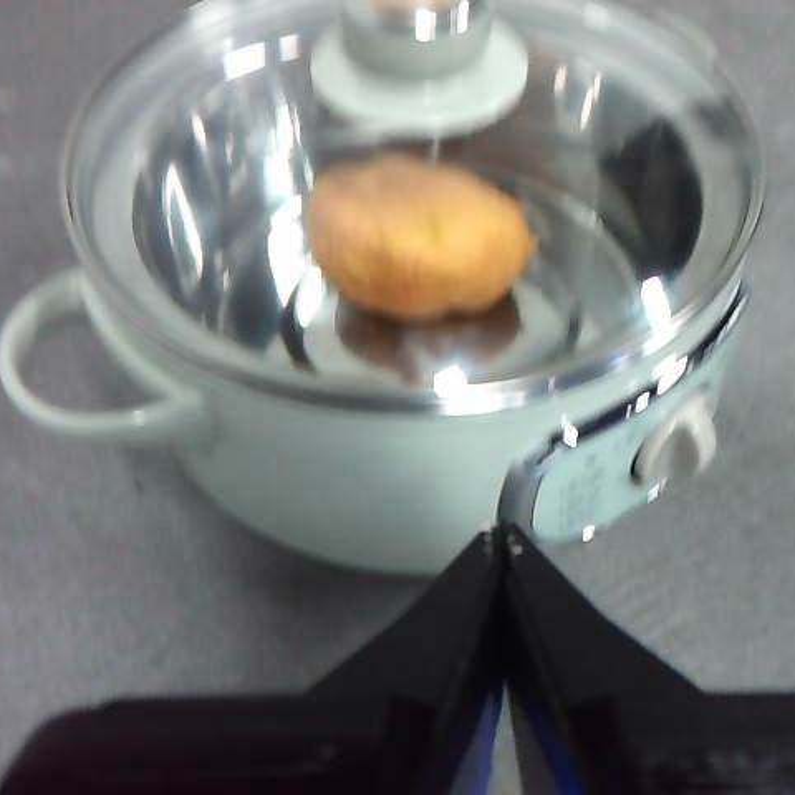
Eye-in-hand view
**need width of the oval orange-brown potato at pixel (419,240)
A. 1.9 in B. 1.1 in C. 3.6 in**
C

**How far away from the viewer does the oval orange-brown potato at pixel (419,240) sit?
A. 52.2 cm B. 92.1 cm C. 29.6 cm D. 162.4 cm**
C

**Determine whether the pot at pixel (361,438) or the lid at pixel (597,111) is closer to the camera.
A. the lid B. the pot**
B

